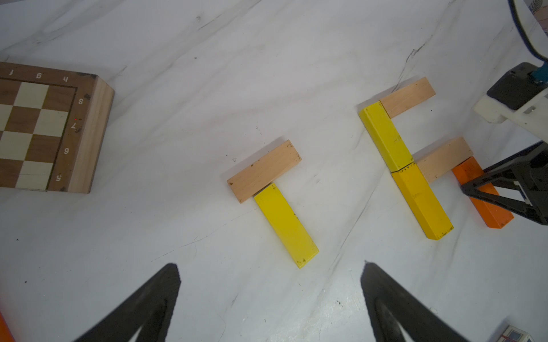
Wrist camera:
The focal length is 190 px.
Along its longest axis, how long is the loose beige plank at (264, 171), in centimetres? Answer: 8.8 cm or so.
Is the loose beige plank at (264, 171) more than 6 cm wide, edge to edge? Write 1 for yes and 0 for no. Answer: 0
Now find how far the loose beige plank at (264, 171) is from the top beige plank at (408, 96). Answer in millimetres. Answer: It's about 230 mm.
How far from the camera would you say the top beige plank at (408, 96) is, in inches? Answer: Around 10.7 in.
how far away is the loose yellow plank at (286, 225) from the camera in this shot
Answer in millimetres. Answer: About 217 mm from the camera.
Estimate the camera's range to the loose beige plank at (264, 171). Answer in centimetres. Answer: The loose beige plank at (264, 171) sits about 22.5 cm away.
